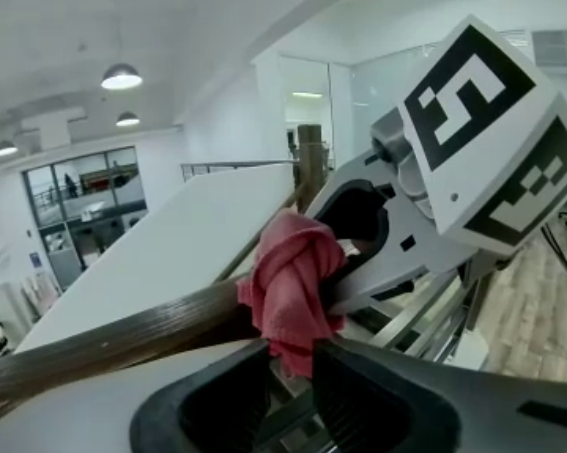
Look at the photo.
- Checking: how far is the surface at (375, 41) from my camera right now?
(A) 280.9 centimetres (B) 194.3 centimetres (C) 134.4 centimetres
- A
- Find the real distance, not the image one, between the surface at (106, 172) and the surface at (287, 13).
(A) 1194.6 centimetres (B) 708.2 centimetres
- B
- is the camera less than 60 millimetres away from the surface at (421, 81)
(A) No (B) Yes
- A
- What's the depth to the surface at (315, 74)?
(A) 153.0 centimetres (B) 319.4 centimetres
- B
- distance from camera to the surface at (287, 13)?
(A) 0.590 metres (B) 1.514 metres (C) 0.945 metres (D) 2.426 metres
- B
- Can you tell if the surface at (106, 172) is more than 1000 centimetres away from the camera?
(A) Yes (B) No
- B
